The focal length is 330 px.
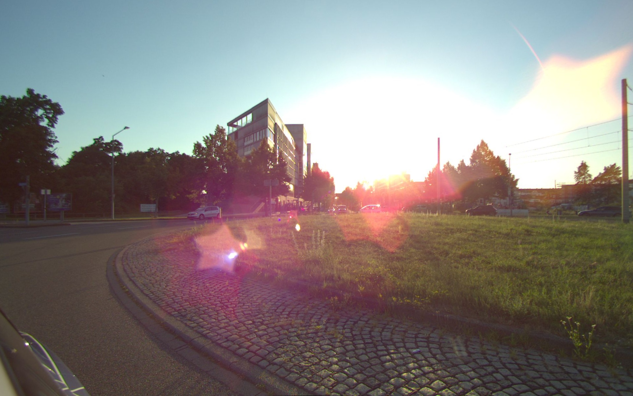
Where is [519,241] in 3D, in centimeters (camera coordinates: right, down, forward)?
(598, 124, 947)

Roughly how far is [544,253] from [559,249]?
0.89 meters

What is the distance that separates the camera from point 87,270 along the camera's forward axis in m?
7.36

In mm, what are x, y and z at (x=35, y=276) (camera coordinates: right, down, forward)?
(-5708, 1602, 6802)

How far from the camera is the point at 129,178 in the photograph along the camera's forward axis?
7078 centimetres

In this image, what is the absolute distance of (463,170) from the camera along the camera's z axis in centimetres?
6859

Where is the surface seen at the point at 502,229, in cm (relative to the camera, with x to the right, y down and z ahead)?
(701, 118, 1208)

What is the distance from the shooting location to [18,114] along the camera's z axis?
39.0 metres

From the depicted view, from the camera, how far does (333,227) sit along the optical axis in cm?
1446

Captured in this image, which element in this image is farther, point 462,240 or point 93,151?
point 93,151

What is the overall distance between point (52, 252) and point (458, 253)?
1213 centimetres

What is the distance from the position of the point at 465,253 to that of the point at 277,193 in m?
46.2

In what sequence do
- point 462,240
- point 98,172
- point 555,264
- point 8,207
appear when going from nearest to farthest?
point 555,264 < point 462,240 < point 8,207 < point 98,172

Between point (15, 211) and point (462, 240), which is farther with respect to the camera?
point (15, 211)

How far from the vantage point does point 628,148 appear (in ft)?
63.9

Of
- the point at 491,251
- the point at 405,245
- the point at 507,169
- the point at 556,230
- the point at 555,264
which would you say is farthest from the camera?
the point at 507,169

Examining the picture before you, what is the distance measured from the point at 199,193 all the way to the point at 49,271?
133ft

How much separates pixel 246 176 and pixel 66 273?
43.7 metres

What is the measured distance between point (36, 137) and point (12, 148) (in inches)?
200

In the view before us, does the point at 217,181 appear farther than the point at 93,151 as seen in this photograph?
No

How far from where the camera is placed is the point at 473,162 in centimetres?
7005

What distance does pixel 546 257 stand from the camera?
6792 millimetres

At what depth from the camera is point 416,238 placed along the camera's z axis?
10406 millimetres
